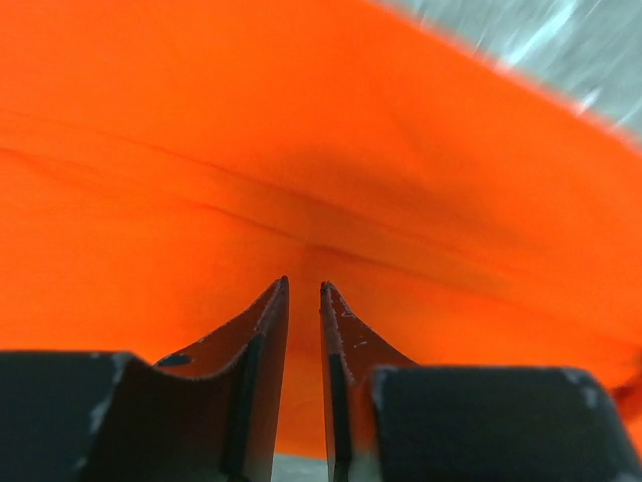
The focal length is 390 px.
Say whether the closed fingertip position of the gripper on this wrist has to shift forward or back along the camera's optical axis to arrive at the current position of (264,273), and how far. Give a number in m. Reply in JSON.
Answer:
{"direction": "forward", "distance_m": 0.026}

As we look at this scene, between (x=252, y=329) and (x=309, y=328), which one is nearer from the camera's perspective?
(x=252, y=329)

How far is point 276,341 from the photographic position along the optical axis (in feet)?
0.348

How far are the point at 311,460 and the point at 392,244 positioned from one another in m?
0.123

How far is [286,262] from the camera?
6.95 inches

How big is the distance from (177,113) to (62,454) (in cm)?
14.0

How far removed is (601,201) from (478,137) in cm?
8.1

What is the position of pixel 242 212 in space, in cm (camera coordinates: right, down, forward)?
(-3.3, -1.3, 16.6)

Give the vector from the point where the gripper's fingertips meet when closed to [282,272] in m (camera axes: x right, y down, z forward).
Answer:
(-0.011, -0.005, 0.028)

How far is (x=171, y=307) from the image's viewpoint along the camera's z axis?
169 millimetres

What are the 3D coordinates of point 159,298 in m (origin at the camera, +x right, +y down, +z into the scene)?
(-0.068, 0.024, 0.167)

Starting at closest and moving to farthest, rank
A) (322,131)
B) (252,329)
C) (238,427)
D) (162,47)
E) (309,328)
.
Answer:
(238,427) → (252,329) → (162,47) → (322,131) → (309,328)

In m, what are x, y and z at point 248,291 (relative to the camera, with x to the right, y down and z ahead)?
(-0.032, 0.021, 0.175)

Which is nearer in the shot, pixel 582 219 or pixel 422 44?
pixel 422 44

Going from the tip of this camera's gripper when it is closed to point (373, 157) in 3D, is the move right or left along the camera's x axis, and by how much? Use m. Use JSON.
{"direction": "right", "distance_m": 0.029}

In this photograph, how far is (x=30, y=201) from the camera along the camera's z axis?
0.485 ft

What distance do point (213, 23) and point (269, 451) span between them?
0.144 meters

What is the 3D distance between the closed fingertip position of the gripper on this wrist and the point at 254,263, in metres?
0.034

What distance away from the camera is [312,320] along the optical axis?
18.7cm

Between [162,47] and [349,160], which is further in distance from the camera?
[349,160]

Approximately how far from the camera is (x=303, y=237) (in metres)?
0.175

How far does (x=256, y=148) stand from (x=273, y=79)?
2.7cm

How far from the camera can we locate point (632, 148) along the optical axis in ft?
0.663

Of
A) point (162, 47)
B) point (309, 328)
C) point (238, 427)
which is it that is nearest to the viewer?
point (238, 427)

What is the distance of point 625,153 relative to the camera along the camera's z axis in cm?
20.0

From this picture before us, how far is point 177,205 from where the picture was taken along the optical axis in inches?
6.30
